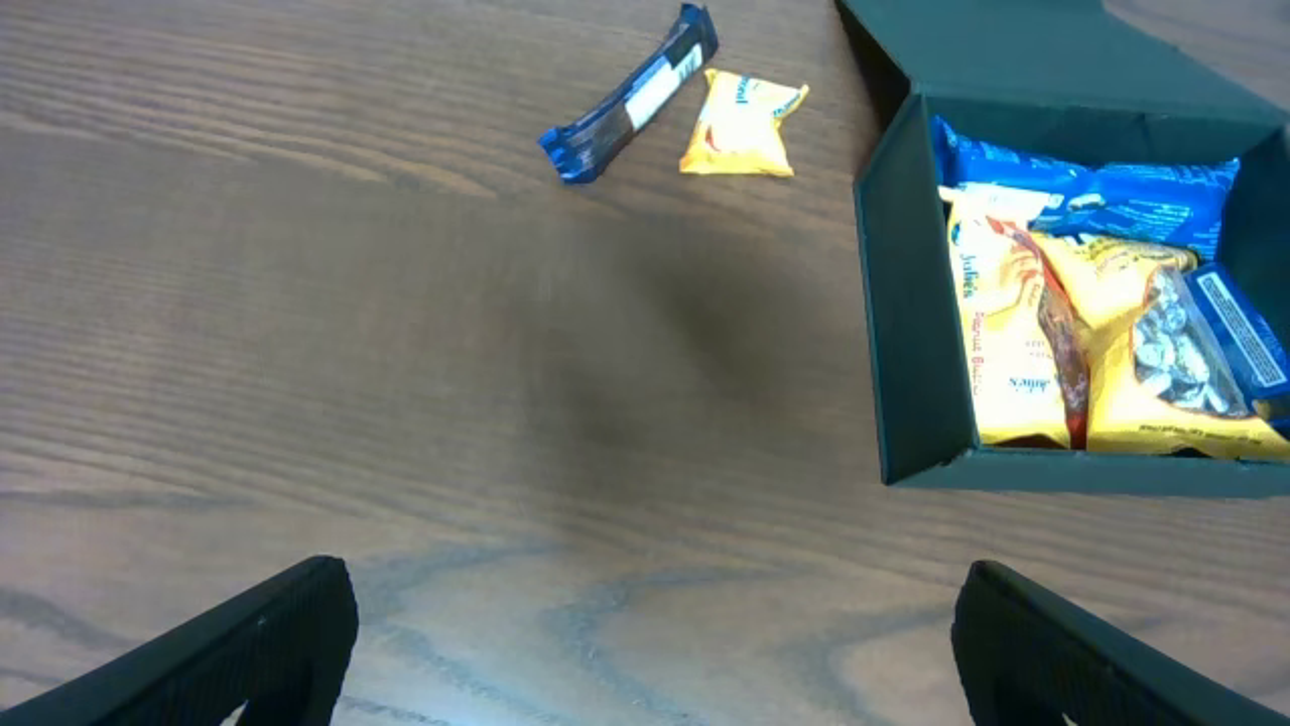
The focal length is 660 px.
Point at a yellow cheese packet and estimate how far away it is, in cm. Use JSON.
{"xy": [736, 144], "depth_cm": 36.4}
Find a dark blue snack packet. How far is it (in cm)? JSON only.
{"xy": [579, 144], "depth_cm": 35.4}
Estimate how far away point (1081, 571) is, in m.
0.32
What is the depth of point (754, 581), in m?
0.31
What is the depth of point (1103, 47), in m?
0.39
